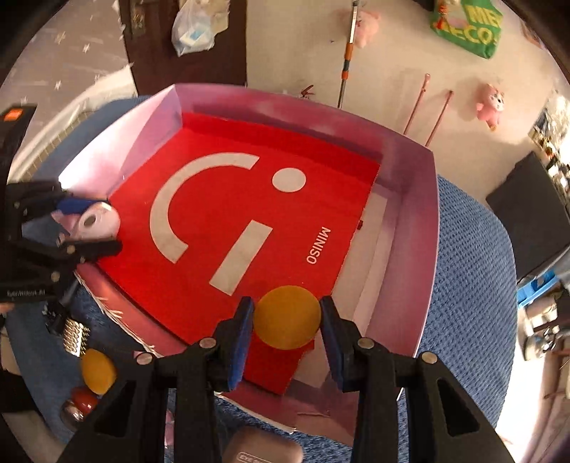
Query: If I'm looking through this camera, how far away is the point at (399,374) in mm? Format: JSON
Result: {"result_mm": 63}
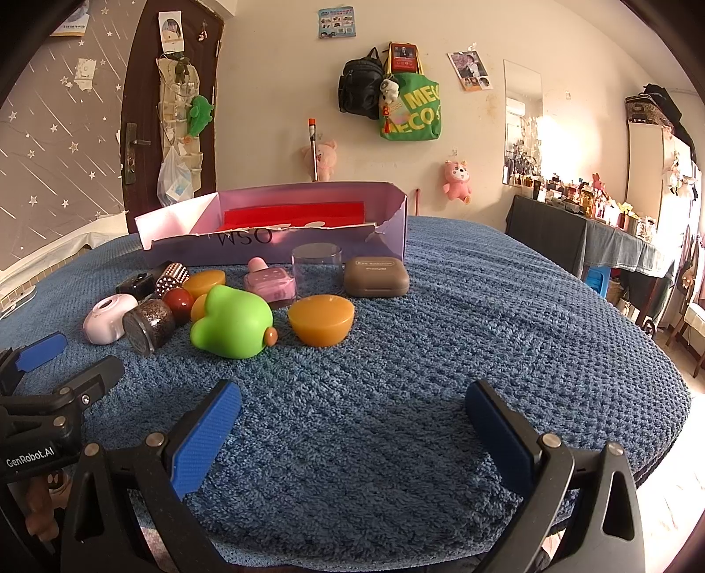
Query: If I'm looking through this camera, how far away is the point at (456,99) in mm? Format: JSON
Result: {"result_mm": 1119}
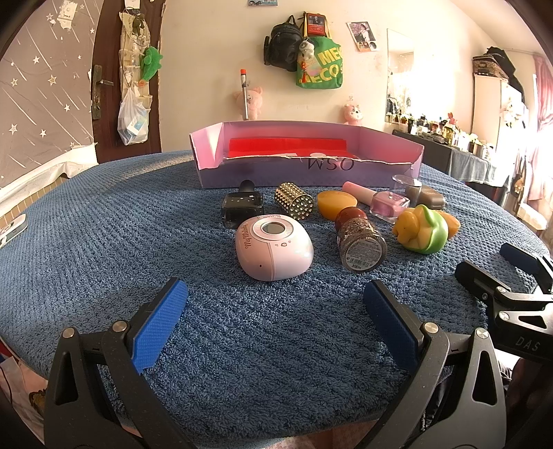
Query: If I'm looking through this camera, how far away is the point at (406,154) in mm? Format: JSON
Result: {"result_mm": 287}
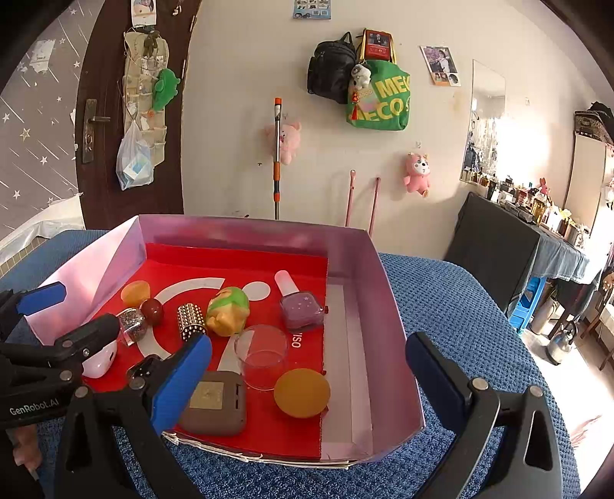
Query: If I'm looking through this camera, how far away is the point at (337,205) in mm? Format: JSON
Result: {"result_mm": 1329}
